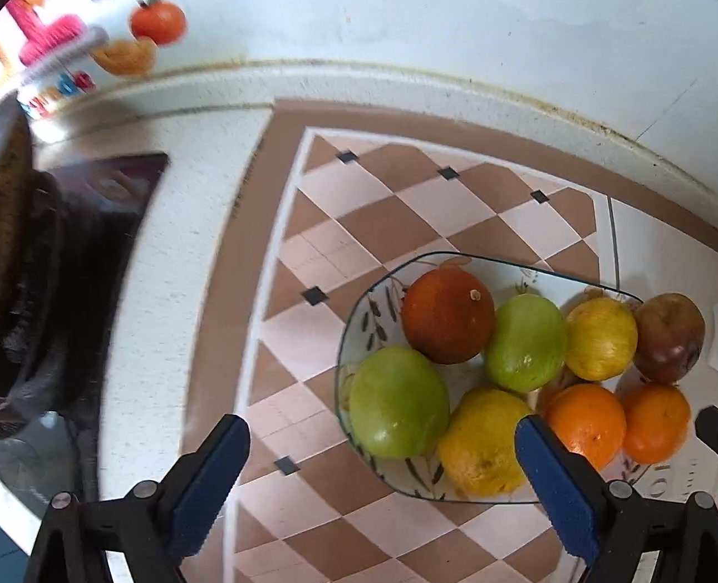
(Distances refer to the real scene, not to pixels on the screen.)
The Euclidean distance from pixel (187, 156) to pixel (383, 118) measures 18 cm.
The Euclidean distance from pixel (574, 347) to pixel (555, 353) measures 2 cm.
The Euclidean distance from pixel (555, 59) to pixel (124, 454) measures 47 cm.
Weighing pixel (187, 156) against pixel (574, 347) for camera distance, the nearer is pixel (574, 347).
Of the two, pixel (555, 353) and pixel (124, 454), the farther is pixel (124, 454).
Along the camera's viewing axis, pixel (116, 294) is 24 cm out.
